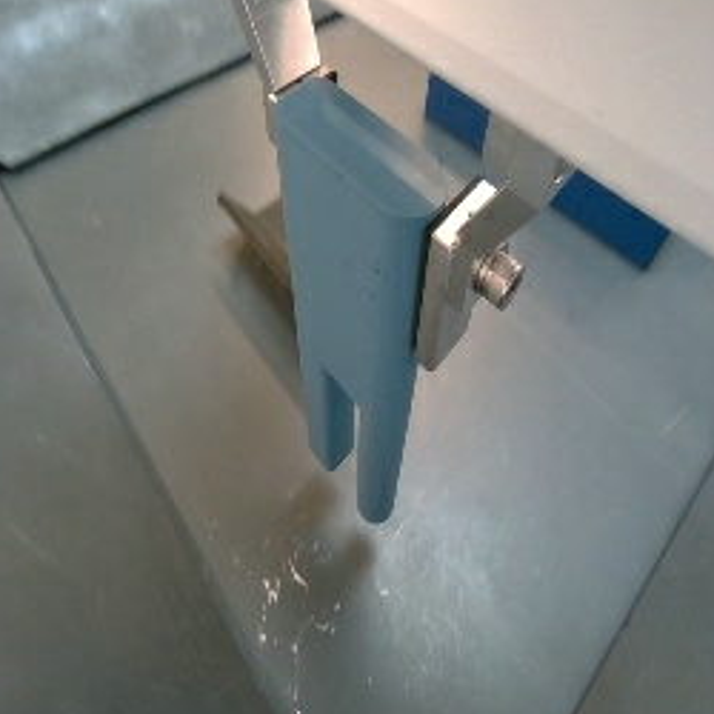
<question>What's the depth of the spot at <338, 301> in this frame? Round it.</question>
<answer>14 centimetres</answer>
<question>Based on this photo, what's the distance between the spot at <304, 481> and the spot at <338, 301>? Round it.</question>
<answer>15 centimetres</answer>
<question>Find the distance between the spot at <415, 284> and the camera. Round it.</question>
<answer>12 centimetres</answer>
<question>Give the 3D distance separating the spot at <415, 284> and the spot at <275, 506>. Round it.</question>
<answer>18 centimetres</answer>
